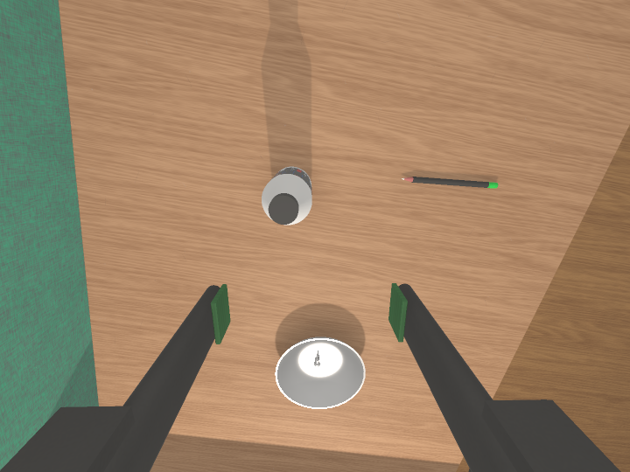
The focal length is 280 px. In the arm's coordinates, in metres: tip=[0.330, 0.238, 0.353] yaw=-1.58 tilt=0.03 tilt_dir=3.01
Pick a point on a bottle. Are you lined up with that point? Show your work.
Bottle: at (285, 202)
Going straight down, the gripper lands at: (310, 197)
Offset right in the image ≈ -0.023 m
Offset up in the image ≈ 0.024 m
Image right, in the arm's axes = (cos(yaw), sin(yaw)) = (cos(-1.58), sin(-1.58)) = (-0.009, -1.000)
Image up, in the arm's axes = (-sin(yaw), cos(yaw)) = (1.000, -0.009)
Move = offset right × image right + offset up × image up = -0.023 × (-0.009, -1.000) + 0.024 × (1.000, -0.009) = (0.024, 0.023) m
New position = tip + move = (0.330, 0.238) + (0.024, 0.023) = (0.354, 0.261) m
Distance to move = √(0.024² + 0.023²) = 0.033 m
Lined up (within 0.02 m)? 0.033 ≥ 0.02, so no
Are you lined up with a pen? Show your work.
Pen: at (451, 182)
Going straight down, the gripper lands at: (310, 197)
Offset right in the image ≈ 0.207 m
Offset up in the image ≈ 0.023 m
Image right, in the arm's axes = (cos(yaw), sin(yaw)) = (cos(-1.58), sin(-1.58)) = (-0.009, -1.000)
Image up, in the arm's axes = (-sin(yaw), cos(yaw)) = (1.000, -0.009)
Move = offset right × image right + offset up × image up = 0.207 × (-0.009, -1.000) + 0.023 × (1.000, -0.009) = (0.021, -0.207) m
New position = tip + move = (0.330, 0.238) + (0.021, -0.207) = (0.351, 0.031) m
Distance to move = √(0.021² + (-0.207)²) = 0.208 m
Lined up (within 0.02 m)? 0.208 ≥ 0.02, so no
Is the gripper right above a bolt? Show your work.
Bolt: at (317, 361)
Going straight down, the gripper lands at: (310, 197)
Offset right in the image ≈ 0.012 m
Offset up in the image ≈ -0.297 m
Image right, in the arm's axes = (cos(yaw), sin(yaw)) = (cos(-1.58), sin(-1.58)) = (-0.009, -1.000)
Image up, in the arm's axes = (-sin(yaw), cos(yaw)) = (1.000, -0.009)
Move = offset right × image right + offset up × image up = 0.012 × (-0.009, -1.000) + (-0.297) × (1.000, -0.009) = (-0.297, -0.009) m
New position = tip + move = (0.330, 0.238) + (-0.297, -0.009) = (0.033, 0.229) m
Distance to move = √((-0.297)² + (-0.009)²) = 0.297 m
Lined up (within 0.02 m)? 0.297 ≥ 0.02, so no
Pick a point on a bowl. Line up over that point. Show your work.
Bowl: at (322, 379)
Going straight down, the gripper lands at: (310, 197)
Offset right in the image ≈ 0.022 m
Offset up in the image ≈ -0.348 m
Image right, in the arm's axes = (cos(yaw), sin(yaw)) = (cos(-1.58), sin(-1.58)) = (-0.009, -1.000)
Image up, in the arm's axes = (-sin(yaw), cos(yaw)) = (1.000, -0.009)
Move = offset right × image right + offset up × image up = 0.022 × (-0.009, -1.000) + (-0.348) × (1.000, -0.009) = (-0.348, -0.019) m
New position = tip + move = (0.330, 0.238) + (-0.348, -0.019) = (-0.018, 0.219) m
Distance to move = √((-0.348)² + (-0.019)²) = 0.349 m
Lined up before the move (within 0.02 m)? 0.349 ≥ 0.02, so no
